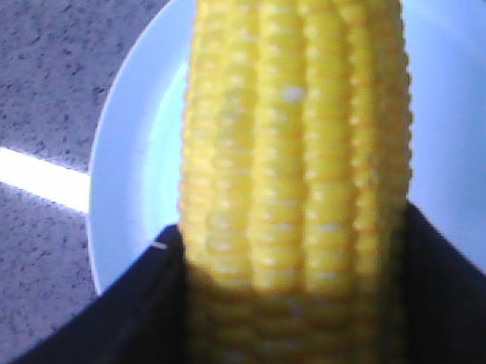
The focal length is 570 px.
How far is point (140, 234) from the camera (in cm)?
23.5
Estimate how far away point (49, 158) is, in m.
0.286
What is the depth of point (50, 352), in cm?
6.9
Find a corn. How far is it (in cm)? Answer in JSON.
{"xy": [296, 173], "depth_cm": 8.6}
